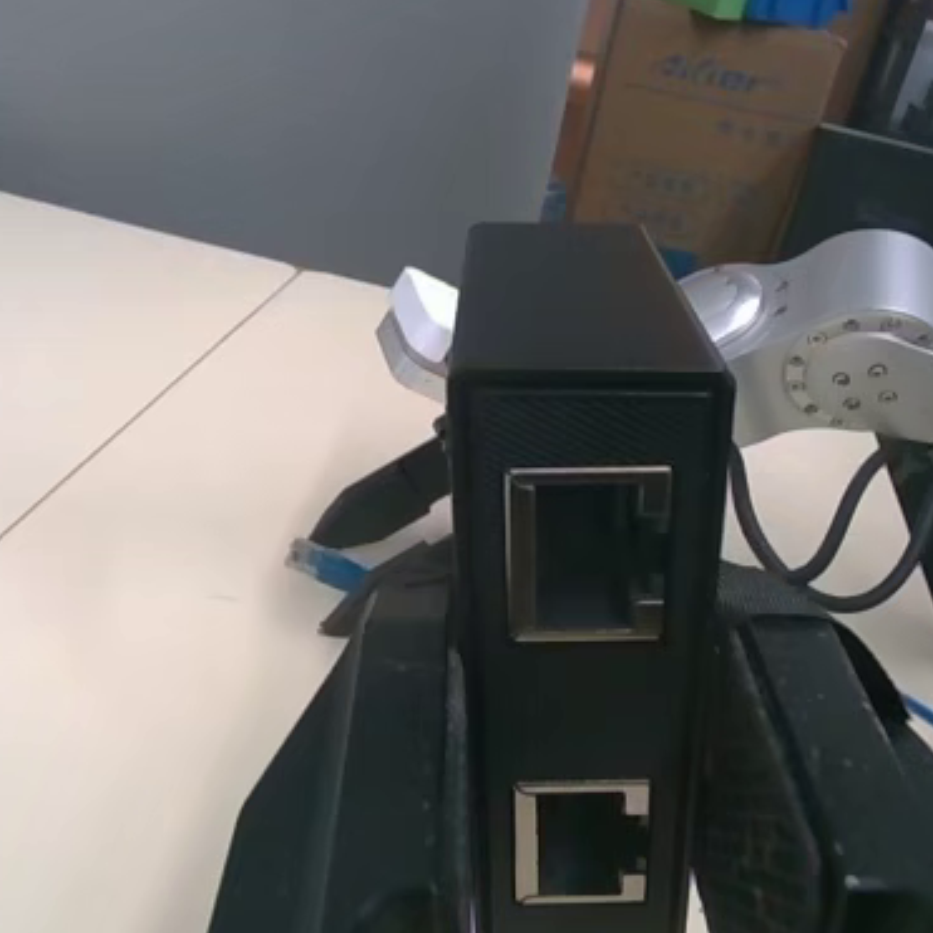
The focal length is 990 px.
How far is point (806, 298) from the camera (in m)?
0.356
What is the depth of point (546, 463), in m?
0.074
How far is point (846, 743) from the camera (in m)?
0.066
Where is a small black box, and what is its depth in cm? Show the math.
Pixel: (589, 391)
Edge pixels: (458, 590), (712, 590)
Apparent size = 712 - 458 = 254 px
True size ~ 2.0 cm
Distance from the camera = focal length * true size / apparent size = 990 * 2.0 / 254 = 7.8 cm
